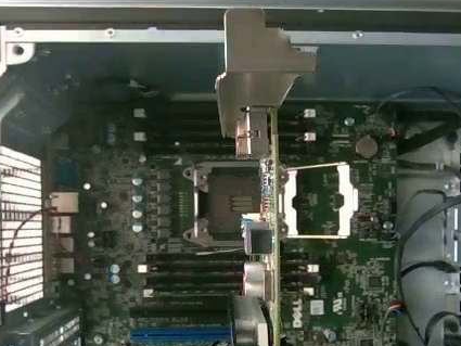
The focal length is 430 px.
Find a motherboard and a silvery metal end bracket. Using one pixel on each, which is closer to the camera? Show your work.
Motherboard: pixel (151, 248), depth: about 38.3 cm
Silvery metal end bracket: pixel (264, 64), depth: about 12.2 cm
Comparison: 12.2 < 38.3
Answer: silvery metal end bracket
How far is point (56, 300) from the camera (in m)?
0.358
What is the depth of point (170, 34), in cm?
23.6
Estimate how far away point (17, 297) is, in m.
0.301
